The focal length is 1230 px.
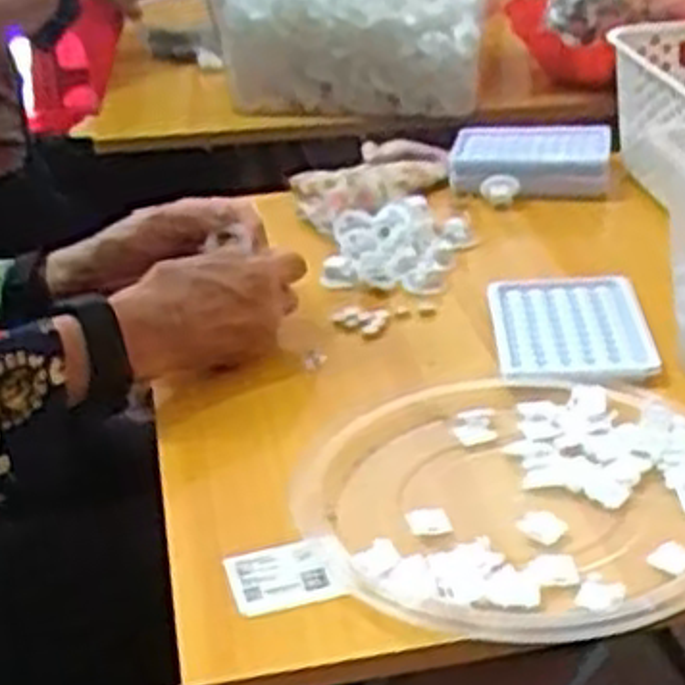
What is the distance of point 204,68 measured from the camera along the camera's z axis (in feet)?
4.87

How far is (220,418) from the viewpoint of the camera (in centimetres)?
78.0

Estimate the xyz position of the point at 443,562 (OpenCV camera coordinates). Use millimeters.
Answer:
(50, 108, 598)

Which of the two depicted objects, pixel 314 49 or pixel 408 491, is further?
pixel 314 49

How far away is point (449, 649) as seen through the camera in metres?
0.56

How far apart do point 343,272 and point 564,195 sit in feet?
0.81

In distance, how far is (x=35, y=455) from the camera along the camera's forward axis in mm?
698

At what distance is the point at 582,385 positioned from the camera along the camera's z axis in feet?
2.40

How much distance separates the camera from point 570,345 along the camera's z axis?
91.0 cm

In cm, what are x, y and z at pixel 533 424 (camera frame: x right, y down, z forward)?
(11.2, 4.8, 71.7)

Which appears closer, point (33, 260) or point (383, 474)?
point (383, 474)

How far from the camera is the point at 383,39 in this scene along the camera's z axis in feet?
4.19

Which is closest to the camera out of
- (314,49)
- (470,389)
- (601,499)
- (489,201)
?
(601,499)

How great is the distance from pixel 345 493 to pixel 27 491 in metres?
0.18

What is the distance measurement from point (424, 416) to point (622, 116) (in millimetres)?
500

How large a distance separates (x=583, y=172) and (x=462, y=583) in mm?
566

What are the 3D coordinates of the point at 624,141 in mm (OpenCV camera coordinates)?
(254, -179, 1125)

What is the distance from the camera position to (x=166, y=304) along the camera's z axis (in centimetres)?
74.4

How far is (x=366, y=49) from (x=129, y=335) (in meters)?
0.64

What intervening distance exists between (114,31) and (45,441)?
1.14 meters

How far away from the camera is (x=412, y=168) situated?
110.0cm

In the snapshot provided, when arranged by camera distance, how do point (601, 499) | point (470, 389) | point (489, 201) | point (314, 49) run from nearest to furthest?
point (601, 499) < point (470, 389) < point (489, 201) < point (314, 49)
